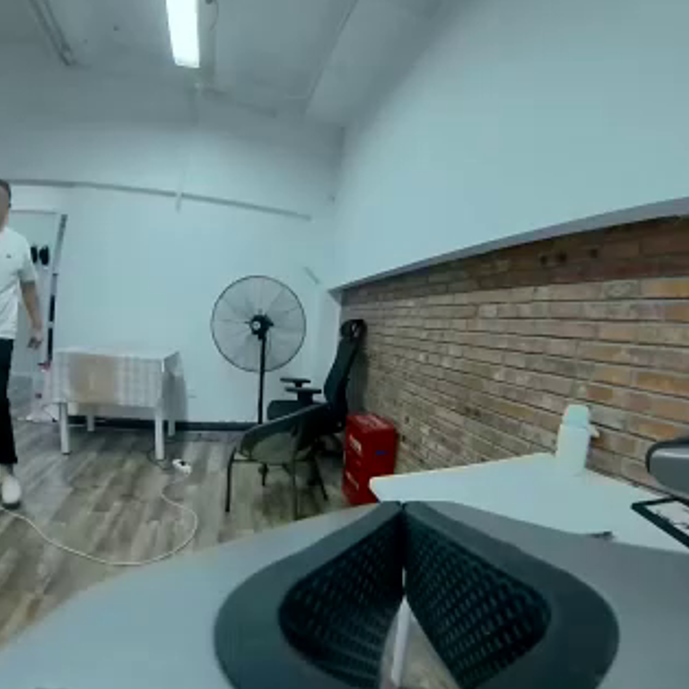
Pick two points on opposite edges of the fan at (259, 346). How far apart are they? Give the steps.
Actual span: about 70.2 cm
Edges: (211, 321), (287, 361)
Span in the image = sqrt((287 - 211)^2 + (361 - 321)^2) = 86 px
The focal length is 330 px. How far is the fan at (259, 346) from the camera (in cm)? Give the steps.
Depth = focal length * actual span / span in the image = 330 * 70.2 / 86 = 269.4 cm
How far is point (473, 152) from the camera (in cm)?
117.3
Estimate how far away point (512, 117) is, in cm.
98.0
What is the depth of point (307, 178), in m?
2.913
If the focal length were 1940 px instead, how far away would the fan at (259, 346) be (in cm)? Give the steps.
Depth = focal length * actual span / span in the image = 1940 * 70.2 / 86 = 1583.6 cm
